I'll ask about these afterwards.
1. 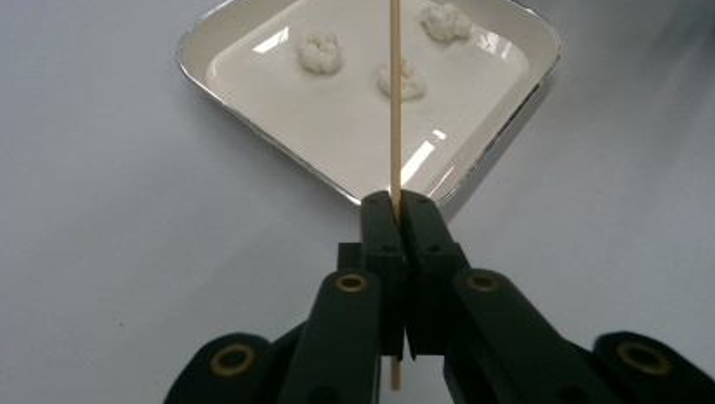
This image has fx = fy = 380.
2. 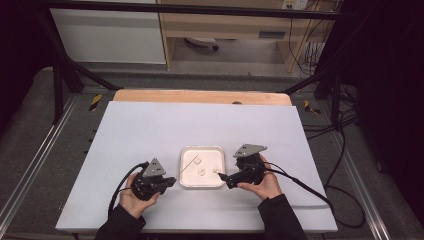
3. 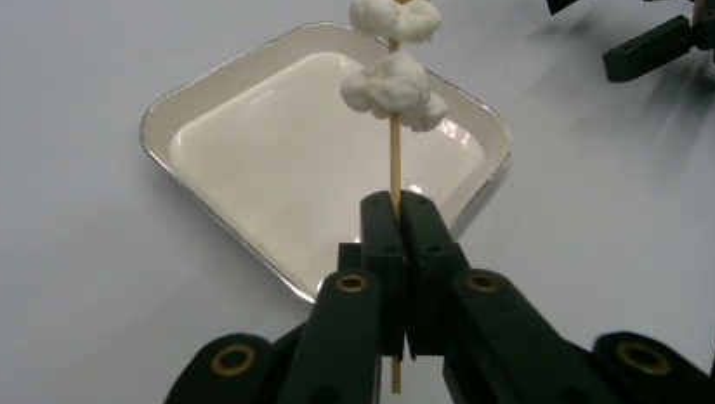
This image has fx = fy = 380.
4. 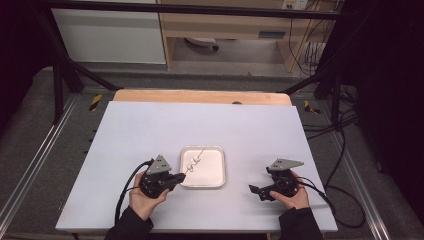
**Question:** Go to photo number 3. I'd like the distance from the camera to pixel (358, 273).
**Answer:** 7 cm.

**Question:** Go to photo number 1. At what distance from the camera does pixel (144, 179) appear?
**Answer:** 16 cm.

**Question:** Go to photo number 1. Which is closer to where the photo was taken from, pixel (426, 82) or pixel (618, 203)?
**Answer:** Pixel (618, 203).

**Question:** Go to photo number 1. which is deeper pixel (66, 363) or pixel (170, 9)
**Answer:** Pixel (170, 9).

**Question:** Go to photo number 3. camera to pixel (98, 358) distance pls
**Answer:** 14 cm.

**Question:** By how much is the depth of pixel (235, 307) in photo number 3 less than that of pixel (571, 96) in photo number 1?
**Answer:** 4 cm.

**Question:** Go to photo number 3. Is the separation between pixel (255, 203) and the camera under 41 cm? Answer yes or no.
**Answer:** Yes.

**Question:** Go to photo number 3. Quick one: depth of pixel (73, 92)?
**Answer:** 21 cm.

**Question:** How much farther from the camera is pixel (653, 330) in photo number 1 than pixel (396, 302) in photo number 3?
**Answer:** 7 cm.

